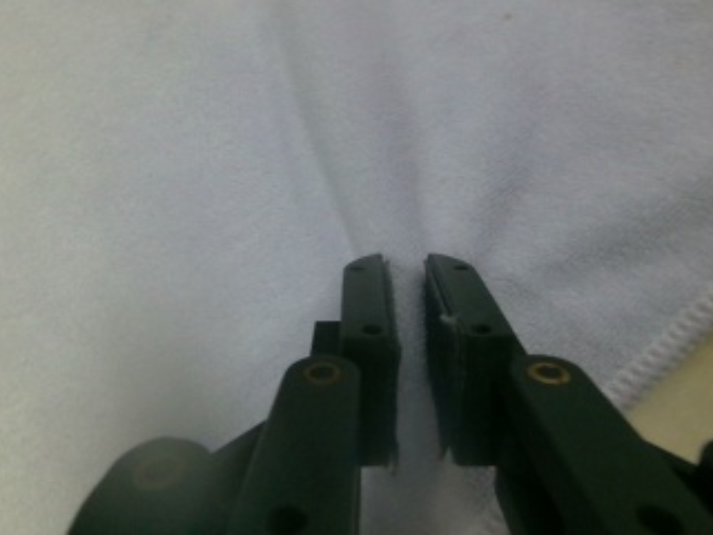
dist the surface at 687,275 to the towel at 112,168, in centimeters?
17.8 centimetres

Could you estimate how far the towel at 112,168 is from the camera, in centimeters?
17.3 centimetres

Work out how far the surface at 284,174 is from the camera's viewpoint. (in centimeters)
15.7 centimetres

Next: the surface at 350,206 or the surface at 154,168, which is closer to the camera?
the surface at 350,206

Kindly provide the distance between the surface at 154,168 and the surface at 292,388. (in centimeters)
13.2 centimetres

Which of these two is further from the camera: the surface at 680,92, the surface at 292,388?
the surface at 680,92

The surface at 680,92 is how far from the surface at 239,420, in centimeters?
14.7 centimetres

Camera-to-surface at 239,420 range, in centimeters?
12.6 centimetres

